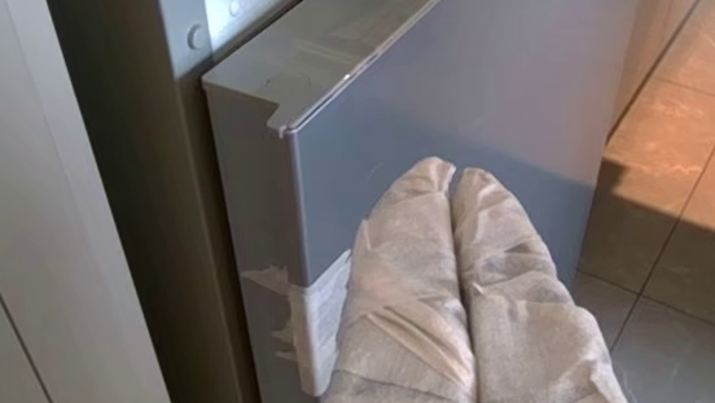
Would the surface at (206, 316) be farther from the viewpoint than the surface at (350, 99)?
Yes.
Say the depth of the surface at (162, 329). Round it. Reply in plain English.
The distance between the lens and the surface at (162, 329) is 47 centimetres.
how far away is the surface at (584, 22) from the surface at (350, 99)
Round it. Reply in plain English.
The 3D distance between the surface at (350, 99) and the surface at (584, 22) comes to 40 centimetres.
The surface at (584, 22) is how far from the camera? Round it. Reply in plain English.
The camera sees the surface at (584, 22) at a depth of 71 centimetres.
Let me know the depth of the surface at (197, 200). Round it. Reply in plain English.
The camera sees the surface at (197, 200) at a depth of 40 centimetres.
